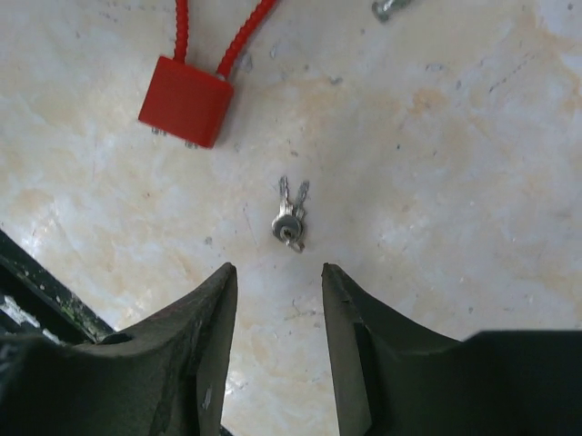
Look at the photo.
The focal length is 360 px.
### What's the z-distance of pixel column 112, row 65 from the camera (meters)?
It's roughly 0.17 m from the lens.

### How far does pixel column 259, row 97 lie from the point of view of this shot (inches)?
7 in, roughly.

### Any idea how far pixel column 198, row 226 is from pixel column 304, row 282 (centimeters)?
6 cm

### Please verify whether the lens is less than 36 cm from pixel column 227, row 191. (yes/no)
yes

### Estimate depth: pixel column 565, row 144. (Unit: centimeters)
That's 15 cm.

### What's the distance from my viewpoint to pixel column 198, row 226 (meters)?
It's 0.19 m away.

